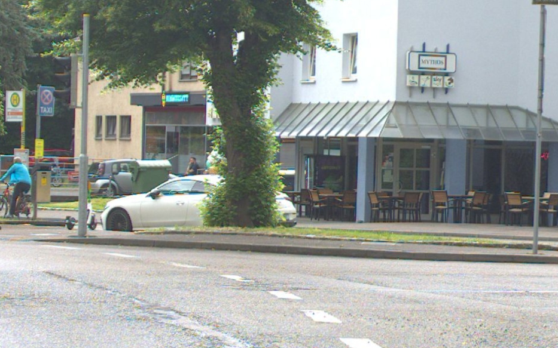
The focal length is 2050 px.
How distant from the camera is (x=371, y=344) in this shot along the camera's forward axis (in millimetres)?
16433

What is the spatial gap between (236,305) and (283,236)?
1567 cm

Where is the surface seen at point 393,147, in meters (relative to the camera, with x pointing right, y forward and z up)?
(3.45, 61.46, 0.80)

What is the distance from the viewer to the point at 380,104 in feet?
190

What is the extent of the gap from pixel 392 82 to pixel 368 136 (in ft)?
19.8

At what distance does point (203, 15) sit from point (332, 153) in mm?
28279

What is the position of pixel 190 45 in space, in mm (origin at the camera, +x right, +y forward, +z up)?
(-1644, 38346, 2398)

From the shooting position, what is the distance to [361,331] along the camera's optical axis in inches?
695

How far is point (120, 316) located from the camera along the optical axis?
18612 millimetres

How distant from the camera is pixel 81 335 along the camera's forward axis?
54.6 ft

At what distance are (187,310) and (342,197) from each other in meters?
40.3

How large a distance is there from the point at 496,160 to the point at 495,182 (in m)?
0.68

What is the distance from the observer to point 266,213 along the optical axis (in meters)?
38.8

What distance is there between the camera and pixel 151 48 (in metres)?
38.7

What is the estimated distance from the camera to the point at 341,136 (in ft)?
220

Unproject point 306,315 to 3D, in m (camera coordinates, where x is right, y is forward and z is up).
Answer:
(0.26, 19.17, -1.32)

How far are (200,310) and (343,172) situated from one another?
43.8 meters

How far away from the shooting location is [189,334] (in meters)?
16.8
